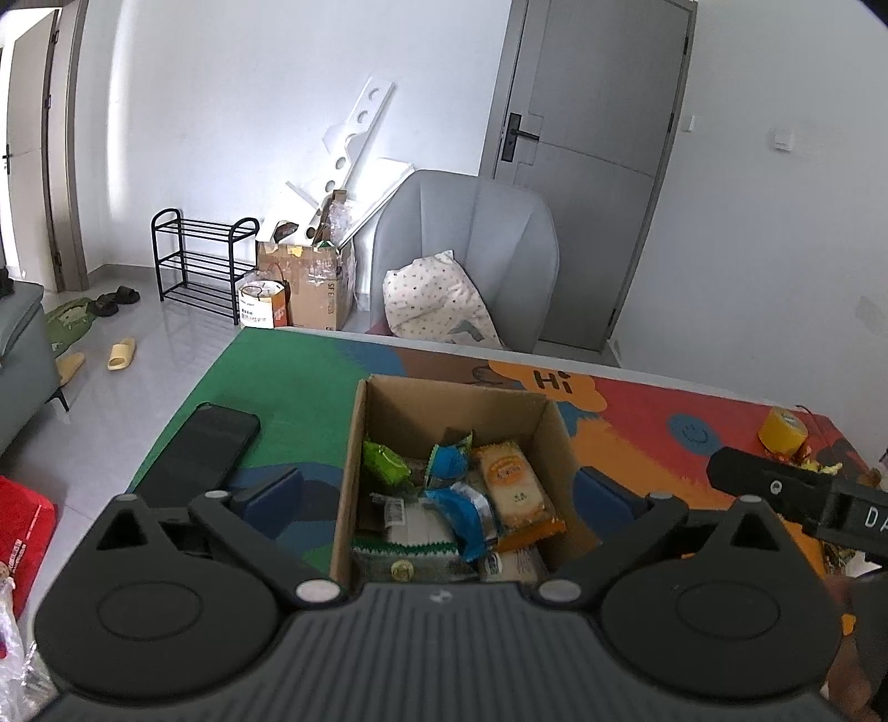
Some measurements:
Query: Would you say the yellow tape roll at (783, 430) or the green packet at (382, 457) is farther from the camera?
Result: yellow tape roll
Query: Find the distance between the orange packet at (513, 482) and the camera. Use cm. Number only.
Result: 29.8
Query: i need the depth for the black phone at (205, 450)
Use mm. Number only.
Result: 339
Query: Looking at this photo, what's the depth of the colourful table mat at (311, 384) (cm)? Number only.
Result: 46.6
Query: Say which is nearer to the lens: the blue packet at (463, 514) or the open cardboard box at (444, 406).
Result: blue packet
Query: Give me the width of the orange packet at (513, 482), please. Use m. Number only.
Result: 0.038
